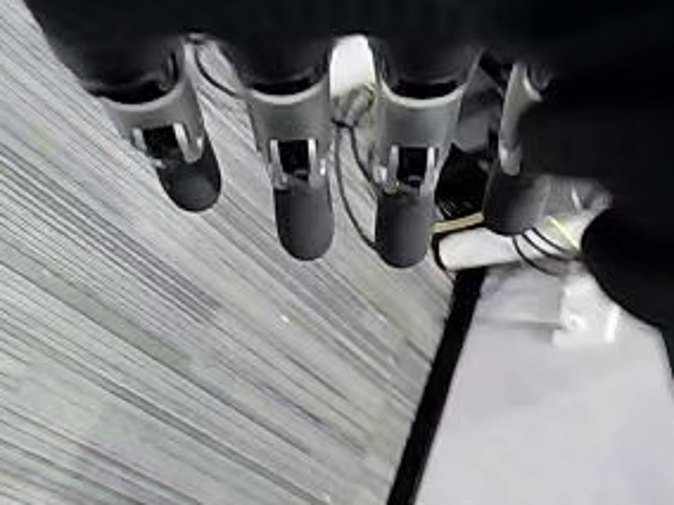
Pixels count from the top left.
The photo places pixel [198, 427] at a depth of 827 millimeters.
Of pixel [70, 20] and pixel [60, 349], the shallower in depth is pixel [70, 20].
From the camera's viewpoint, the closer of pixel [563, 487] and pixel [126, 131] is pixel [126, 131].
